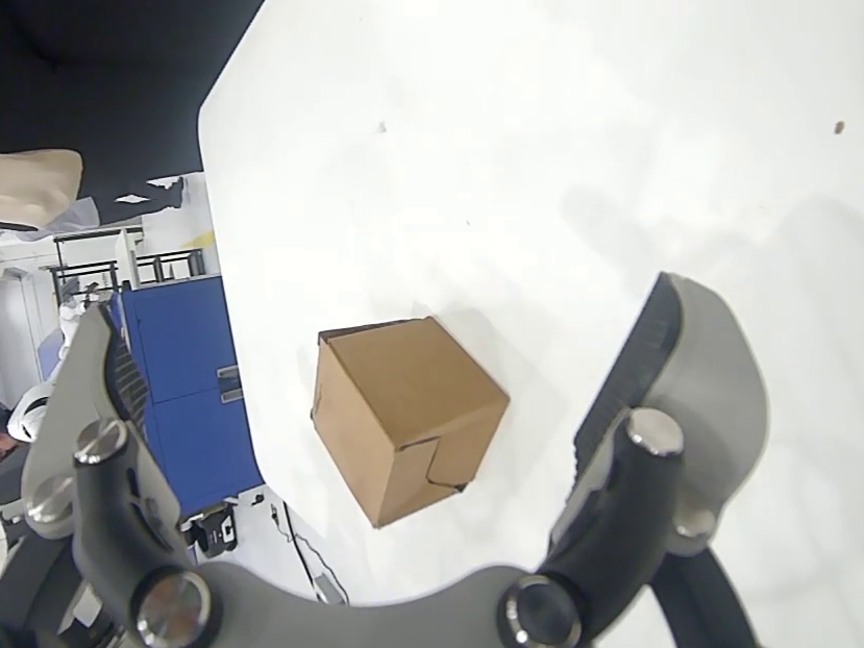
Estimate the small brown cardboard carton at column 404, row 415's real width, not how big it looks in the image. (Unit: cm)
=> 10.4 cm
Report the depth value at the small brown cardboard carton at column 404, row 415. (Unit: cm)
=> 26.1 cm
